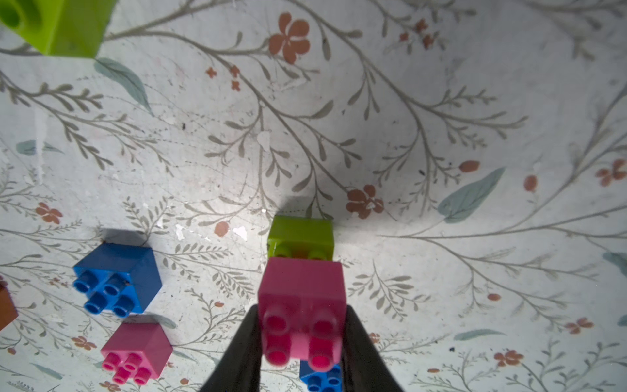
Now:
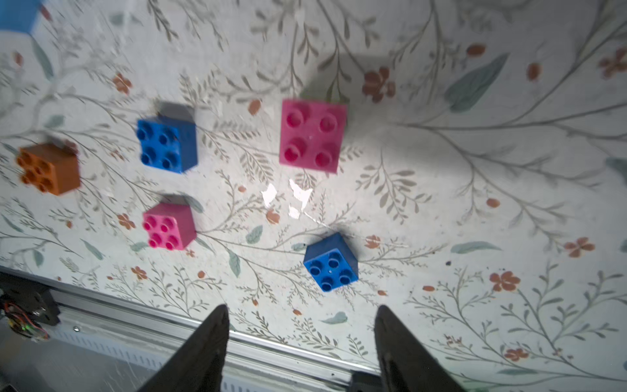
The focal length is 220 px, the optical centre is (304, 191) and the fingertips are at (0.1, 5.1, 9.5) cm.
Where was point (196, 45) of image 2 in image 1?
[138, 172]
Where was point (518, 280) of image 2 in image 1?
[521, 356]
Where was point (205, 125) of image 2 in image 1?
[165, 249]
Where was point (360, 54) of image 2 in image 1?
[340, 174]
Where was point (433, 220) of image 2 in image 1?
[434, 316]
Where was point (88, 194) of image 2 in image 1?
[30, 321]
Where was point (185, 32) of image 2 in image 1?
[121, 159]
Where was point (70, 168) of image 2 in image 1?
[4, 301]
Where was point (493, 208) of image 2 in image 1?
[494, 301]
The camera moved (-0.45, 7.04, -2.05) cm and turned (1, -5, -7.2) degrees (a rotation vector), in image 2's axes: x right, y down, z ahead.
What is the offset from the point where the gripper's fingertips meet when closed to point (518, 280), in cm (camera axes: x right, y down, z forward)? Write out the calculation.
Match in image 1: (521, 356)
Lens distortion: small
Without the rotation = (521, 356) rotated by (-1, 5, 7.2) degrees = (540, 408)
Parallax in y = 408 - 280 = 128 px
Pixels from centre = 408 - 191 = 217 px
Depth = (focal length * move down - pixels from centre * move ahead) / parallax = (220 * 7.04 - 217 * (-2.05)) / 128 = (1548.8 - (-444.85)) / 128 = 1993.65 / 128 = 15.6 cm
Right of the camera ≈ 15.2 cm
Down from the camera ≈ 5.9 cm
Offset = (right, down, depth) - fingertips = (15.2, 5.9, 15.6) - (0.1, 5.1, 9.5) = (15.1, 0.8, 6.1) cm
Between the fingers? no
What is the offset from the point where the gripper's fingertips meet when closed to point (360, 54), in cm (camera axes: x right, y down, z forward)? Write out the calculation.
Match in image 1: (340, 174)
Lens distortion: small
Without the rotation = (340, 174) rotated by (-1, 5, 7.2) degrees = (362, 184)
Parallax in y = 184 - 54 = 130 px
Pixels from centre = 184 - 191 = -7 px
Depth = (focal length * move down - pixels from centre * move ahead) / parallax = (220 * 7.04 - (-7) * (-2.05)) / 130 = (1548.8 - 14.35) / 130 = 1534.45 / 130 = 11.8 cm
Right of the camera ≈ 3.0 cm
Down from the camera ≈ -6.9 cm
Offset = (right, down, depth) - fingertips = (3.0, -6.9, 11.8) - (0.1, 5.1, 9.5) = (2.9, -12.0, 2.3) cm
Between the fingers? no
